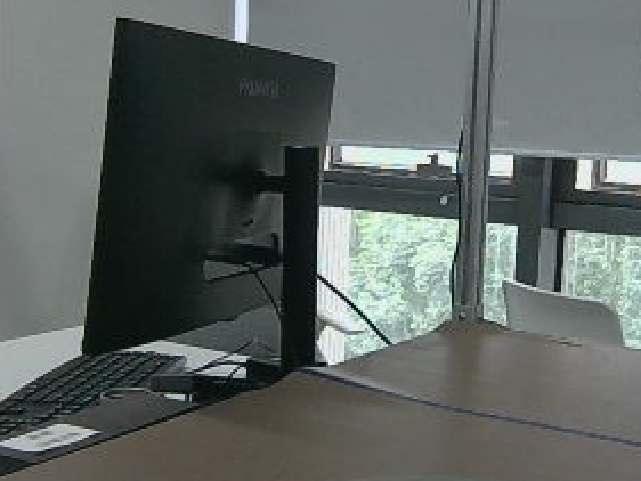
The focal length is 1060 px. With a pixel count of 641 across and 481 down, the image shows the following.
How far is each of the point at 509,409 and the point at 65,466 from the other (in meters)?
0.412

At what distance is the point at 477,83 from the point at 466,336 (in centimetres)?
32.1

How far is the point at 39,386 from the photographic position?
1.321m

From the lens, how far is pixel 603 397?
104.3 cm

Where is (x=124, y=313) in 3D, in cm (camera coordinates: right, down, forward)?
(-18.4, 6.9, 102.4)

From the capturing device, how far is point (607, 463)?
843mm

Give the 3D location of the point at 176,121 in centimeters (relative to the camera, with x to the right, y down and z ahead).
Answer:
(-14.1, -11.8, 106.1)

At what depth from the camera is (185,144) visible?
108.4 cm

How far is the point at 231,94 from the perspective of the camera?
3.786 feet

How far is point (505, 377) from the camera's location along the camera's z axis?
111.1cm

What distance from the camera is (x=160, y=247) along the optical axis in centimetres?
106.5

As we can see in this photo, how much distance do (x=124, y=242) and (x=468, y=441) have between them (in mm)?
368

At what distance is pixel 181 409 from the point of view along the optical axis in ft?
3.537

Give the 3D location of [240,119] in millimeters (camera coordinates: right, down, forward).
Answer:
(-88, -134, 1183)

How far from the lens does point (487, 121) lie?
4.379 ft

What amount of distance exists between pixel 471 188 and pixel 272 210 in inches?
10.14
